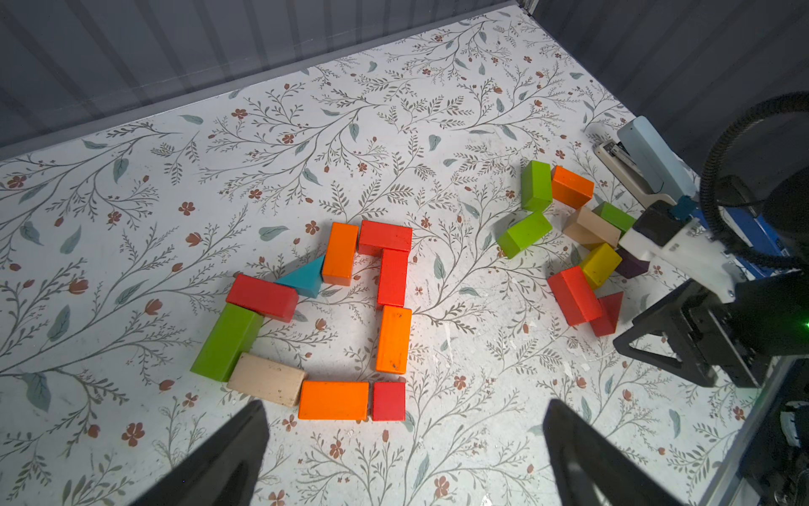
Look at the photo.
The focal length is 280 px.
To get my fingers lined up with the red block @ [259, 296], which way and how far do I move sideways? (in meters)
Answer: left 0.141 metres
Exercise: find the lateral displacement from the fingertips to the orange brick @ [338, 264]. (in meters)
Answer: left 0.069 metres
Camera view: the light-blue block @ [304, 280] left or right of the gripper?
Answer: left
